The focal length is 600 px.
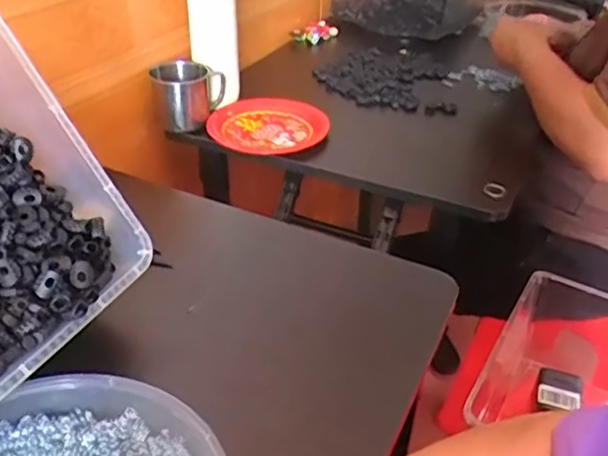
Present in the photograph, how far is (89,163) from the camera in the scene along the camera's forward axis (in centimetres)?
49.3

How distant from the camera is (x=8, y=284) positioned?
1.463ft

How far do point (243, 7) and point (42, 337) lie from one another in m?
0.994

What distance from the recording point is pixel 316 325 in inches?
26.83

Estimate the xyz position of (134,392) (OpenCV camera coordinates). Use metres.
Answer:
(-0.123, 0.120, 0.436)

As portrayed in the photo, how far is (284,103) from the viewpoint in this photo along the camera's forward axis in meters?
0.919

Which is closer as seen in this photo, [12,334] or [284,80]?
[12,334]

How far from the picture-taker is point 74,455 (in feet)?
1.359

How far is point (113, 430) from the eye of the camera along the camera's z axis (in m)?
0.431

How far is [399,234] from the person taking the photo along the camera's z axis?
3.461 feet

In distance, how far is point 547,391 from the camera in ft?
2.596

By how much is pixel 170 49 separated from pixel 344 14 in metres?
0.531

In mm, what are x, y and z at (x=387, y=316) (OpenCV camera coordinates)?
(90, 95, 646)

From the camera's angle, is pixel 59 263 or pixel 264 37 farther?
pixel 264 37

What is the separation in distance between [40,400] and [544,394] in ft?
2.050

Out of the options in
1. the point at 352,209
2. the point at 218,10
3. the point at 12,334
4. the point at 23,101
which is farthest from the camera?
the point at 352,209

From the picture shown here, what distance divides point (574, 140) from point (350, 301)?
384mm

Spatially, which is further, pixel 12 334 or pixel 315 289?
pixel 315 289

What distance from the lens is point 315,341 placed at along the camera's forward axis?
685mm

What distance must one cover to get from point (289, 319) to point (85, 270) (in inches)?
10.93

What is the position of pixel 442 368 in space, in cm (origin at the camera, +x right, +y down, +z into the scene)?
(34.8, 35.5, 151.1)

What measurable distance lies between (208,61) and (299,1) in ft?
1.251

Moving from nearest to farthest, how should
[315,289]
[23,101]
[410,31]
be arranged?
[23,101] < [315,289] < [410,31]
